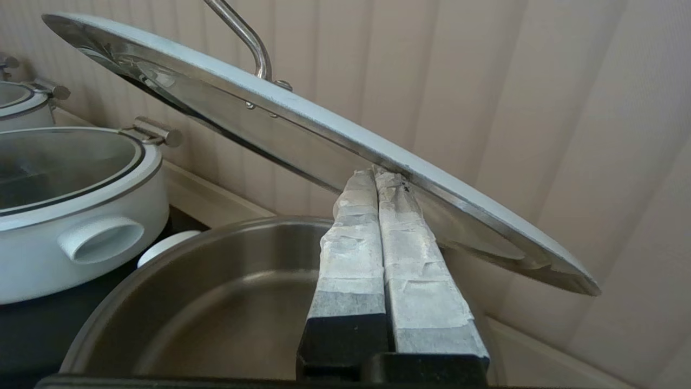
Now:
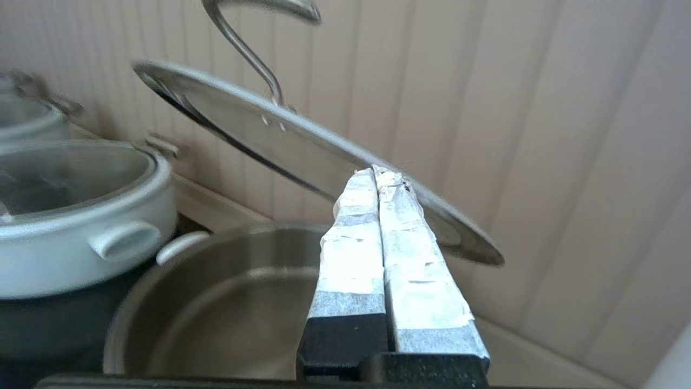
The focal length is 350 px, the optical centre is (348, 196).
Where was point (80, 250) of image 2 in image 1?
[49, 250]
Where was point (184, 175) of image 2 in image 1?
[178, 163]
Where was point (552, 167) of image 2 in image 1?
[621, 151]
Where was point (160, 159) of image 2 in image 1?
[148, 146]
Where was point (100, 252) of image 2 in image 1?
[71, 254]
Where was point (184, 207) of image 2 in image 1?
[177, 199]
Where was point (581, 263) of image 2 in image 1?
[654, 271]
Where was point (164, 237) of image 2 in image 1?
[150, 234]
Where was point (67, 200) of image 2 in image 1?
[45, 192]
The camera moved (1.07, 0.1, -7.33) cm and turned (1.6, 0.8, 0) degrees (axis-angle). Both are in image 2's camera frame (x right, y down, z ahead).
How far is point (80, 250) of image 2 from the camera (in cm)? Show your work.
Same point in image 1: (49, 250)
Lens distortion: small
With the camera's turn undone = (49, 250) rotated by (-1.6, -0.8, 0) degrees = (39, 261)
Parallax in x = 39 - 80 = -41 px
Pixels from centre = 39 - 348 = -309 px
Depth = (focal length × move right - pixels from centre × move ahead) / parallax = (350 × 1.07 - (-309) × (-7.33)) / (-41) = (374.5 - 2264.97) / (-41) = -1890.47 / (-41) = 46.1 cm
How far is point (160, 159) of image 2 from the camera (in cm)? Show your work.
Same point in image 1: (148, 146)
Lens distortion: small
With the camera's turn undone = (148, 146) rotated by (-1.6, -0.8, 0) degrees = (142, 156)
Parallax in x = 142 - 160 = -18 px
Pixels from centre = 142 - 348 = -206 px
Depth = (focal length × move right - pixels from centre × move ahead) / parallax = (350 × 1.07 - (-206) × (-7.33)) / (-18) = (374.5 - 1509.98) / (-18) = -1135.48 / (-18) = 63.1 cm
